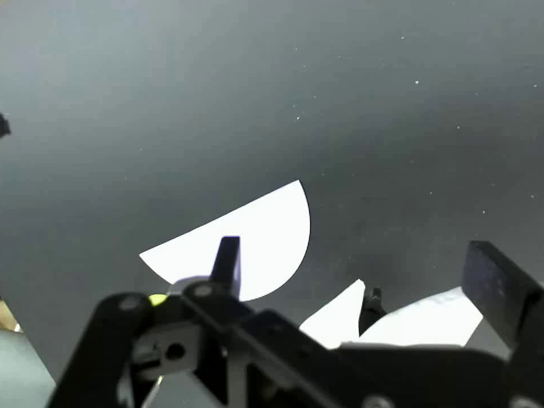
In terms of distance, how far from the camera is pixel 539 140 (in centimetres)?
39.2

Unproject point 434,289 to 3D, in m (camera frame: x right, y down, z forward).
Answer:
(0.191, 0.101, 0.487)

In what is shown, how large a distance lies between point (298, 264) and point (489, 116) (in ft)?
0.876

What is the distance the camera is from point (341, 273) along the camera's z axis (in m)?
0.509

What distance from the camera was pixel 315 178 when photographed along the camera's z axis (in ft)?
1.534

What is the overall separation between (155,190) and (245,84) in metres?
0.184

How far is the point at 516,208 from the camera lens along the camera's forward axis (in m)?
0.423

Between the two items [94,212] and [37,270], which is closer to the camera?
[94,212]

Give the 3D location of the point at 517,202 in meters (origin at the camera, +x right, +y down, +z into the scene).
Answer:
(0.249, -0.002, 0.420)

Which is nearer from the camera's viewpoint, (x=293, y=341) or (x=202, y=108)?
(x=293, y=341)

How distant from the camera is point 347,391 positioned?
0.237 feet

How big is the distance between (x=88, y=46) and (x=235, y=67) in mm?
176

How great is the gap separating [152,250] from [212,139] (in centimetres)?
19.2

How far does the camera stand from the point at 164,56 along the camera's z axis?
45.6 cm

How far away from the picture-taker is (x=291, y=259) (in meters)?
0.519

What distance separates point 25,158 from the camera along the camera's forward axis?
1.859 ft

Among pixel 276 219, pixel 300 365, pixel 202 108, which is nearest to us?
pixel 300 365

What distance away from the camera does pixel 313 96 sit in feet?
1.412

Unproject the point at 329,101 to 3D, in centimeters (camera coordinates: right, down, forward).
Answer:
(5.9, -10.6, 42.8)

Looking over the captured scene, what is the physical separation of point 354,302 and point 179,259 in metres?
0.348

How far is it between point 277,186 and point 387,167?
0.125m

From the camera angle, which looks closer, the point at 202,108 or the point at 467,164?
the point at 467,164

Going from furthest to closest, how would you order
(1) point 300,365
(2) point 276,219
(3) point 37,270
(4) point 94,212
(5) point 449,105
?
(3) point 37,270
(4) point 94,212
(2) point 276,219
(5) point 449,105
(1) point 300,365
